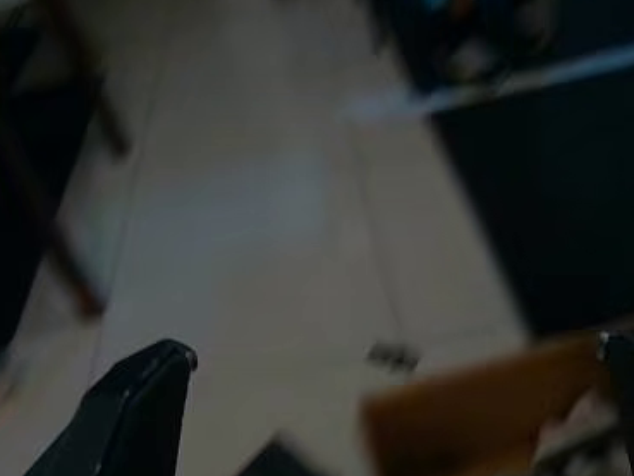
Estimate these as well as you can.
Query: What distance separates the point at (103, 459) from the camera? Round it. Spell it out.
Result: Eight centimetres
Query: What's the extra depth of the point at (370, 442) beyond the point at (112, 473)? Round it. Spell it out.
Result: Seventy-three centimetres
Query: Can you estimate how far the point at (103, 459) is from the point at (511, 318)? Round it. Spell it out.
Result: One hundred ten centimetres
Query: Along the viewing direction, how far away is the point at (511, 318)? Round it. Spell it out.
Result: One hundred eleven centimetres
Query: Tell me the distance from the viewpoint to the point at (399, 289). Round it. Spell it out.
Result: One hundred twenty-one centimetres
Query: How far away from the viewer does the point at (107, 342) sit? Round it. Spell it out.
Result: One hundred twenty-five centimetres
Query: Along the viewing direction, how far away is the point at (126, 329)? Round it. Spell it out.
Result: One hundred twenty-seven centimetres
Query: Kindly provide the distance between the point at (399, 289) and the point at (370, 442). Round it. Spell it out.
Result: Forty-four centimetres
